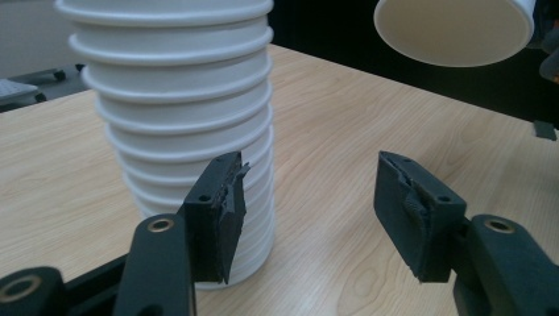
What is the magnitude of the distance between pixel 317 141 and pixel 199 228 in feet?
0.91

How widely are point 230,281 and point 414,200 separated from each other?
5.90 inches

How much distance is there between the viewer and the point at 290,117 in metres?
0.38

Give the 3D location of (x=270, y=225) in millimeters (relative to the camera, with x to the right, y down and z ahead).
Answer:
(-6, 47, 199)

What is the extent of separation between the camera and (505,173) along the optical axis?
304mm

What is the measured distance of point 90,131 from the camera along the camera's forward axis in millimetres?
347

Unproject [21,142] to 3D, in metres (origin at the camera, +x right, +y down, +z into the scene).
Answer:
(-0.294, -0.018, 0.324)

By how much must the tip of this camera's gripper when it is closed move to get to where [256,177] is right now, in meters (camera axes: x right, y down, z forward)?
(-0.022, 0.003, 0.044)

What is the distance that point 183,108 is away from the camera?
11.5 centimetres

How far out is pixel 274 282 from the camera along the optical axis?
0.652ft

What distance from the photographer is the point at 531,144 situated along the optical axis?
0.35m

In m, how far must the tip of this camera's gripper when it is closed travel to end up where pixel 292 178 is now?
0.17

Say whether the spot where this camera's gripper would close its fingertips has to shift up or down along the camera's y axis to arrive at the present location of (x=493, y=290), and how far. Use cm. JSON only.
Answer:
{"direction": "down", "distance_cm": 1.8}

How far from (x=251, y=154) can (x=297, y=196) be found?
0.421ft

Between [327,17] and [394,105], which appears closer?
[394,105]

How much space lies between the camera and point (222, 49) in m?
0.11

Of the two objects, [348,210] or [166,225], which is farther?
[348,210]

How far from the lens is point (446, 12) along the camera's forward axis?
0.18 metres

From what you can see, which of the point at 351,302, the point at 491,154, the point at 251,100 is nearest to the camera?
the point at 251,100

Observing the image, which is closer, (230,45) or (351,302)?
(230,45)

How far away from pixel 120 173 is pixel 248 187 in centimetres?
19.4

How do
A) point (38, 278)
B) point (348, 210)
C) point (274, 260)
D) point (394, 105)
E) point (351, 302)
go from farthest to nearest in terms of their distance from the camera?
point (394, 105) > point (348, 210) > point (274, 260) > point (351, 302) > point (38, 278)

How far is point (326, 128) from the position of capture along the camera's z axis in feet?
1.19

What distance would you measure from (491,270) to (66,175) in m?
0.34

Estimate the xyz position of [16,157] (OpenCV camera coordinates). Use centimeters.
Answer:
(-28.0, -0.1, 30.2)

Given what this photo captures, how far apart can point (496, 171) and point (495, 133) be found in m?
0.09

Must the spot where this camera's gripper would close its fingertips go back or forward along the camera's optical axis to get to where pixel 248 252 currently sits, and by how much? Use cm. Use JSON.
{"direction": "forward", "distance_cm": 7.0}
